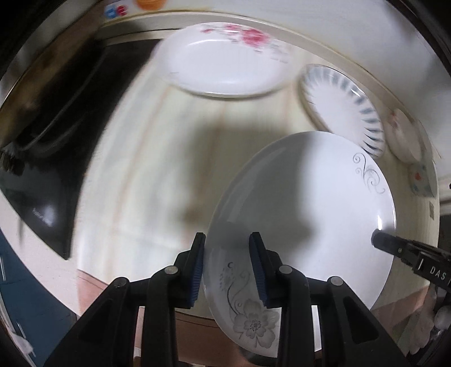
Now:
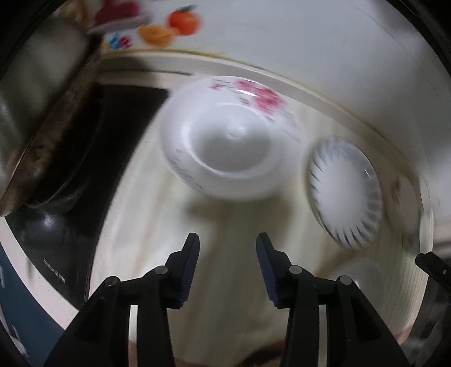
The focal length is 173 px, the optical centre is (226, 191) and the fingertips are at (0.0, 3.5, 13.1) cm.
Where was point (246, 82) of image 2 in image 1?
[233, 26]
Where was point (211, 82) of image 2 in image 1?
[201, 27]
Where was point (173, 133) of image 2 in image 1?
[169, 62]
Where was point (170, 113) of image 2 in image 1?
[166, 49]
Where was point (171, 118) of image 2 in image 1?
[167, 53]
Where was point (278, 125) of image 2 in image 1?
[266, 55]
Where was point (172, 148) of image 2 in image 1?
[169, 71]
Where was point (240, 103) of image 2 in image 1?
[229, 41]
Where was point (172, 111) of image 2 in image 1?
[167, 48]
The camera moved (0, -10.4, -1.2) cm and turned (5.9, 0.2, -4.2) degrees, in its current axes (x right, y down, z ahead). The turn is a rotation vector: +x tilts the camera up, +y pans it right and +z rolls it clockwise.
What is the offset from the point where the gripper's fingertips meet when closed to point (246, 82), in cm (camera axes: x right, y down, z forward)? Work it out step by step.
In image 1: (233, 26)
Lens distortion: too large to triangulate
Depth: about 25.2 cm
Right of the camera: about 3.4 cm
Down from the camera: about -18.6 cm
From the fingertips = (right, down, depth) - fingertips = (3.4, -18.6, 25.2) - (0.0, 3.5, 13.1) = (3.4, -22.1, 12.1) cm
If I closed now, would that point be between the fingertips? no
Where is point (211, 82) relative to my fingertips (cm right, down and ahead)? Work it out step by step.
In image 1: (201, 27)
Lens distortion: too large to triangulate
Depth: about 25.1 cm
Right of the camera: about -2.6 cm
Down from the camera: about -18.6 cm
From the fingertips = (right, down, depth) - fingertips = (-2.6, -18.6, 25.1) - (0.0, 3.5, 13.1) = (-2.6, -22.1, 12.0) cm
If I closed now, would that point be between the fingertips? no
